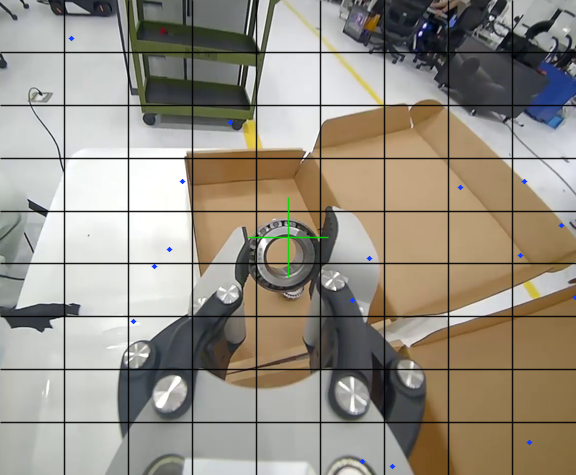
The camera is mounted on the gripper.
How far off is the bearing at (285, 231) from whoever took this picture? approximately 123 mm
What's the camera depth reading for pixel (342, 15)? approximately 3706 mm
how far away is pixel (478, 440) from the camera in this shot approximately 217 mm
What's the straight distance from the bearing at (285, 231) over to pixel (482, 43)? approximately 3550 mm
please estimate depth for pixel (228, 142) approximately 1429 mm
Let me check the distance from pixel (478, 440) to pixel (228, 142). approximately 1533 mm
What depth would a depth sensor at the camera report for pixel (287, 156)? approximately 430 mm
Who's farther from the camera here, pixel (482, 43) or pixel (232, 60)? pixel (482, 43)
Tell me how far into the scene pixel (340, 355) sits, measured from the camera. approximately 67 mm
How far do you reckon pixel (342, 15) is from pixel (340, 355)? approximately 5229 mm
